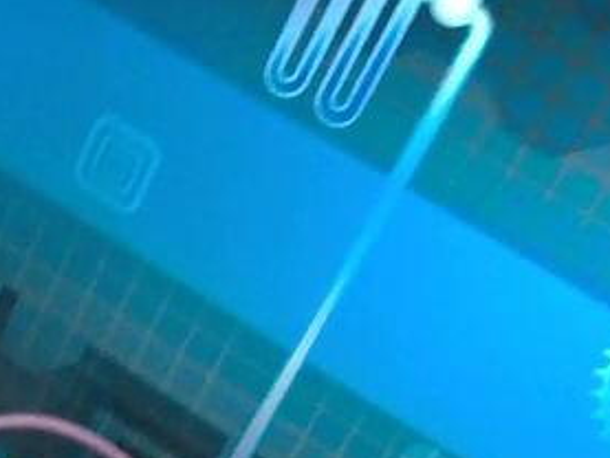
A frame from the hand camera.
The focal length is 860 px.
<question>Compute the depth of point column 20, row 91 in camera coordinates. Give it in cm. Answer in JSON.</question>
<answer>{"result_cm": 85.3}</answer>
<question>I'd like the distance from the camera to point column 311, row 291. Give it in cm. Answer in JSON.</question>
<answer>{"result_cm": 79.4}</answer>
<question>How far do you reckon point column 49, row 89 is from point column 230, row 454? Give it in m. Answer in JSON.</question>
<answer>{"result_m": 0.396}</answer>
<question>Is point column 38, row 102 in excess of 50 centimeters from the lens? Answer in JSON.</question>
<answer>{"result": true}</answer>
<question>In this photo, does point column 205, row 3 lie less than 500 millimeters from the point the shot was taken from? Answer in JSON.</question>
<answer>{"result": false}</answer>
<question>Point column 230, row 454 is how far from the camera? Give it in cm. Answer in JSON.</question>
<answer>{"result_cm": 84.1}</answer>
